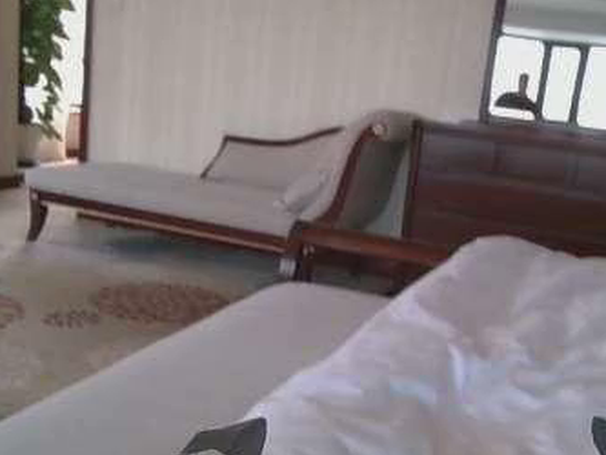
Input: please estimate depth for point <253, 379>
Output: Approx. 119.4 cm.
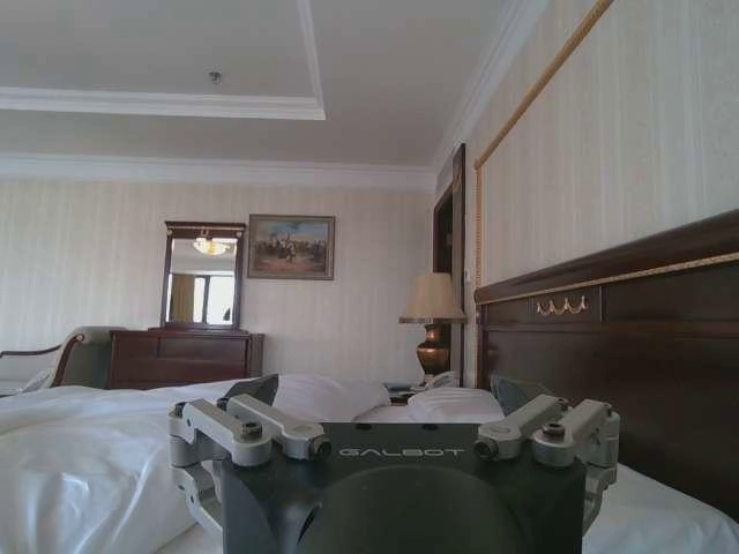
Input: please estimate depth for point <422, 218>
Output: Approx. 415.3 cm.
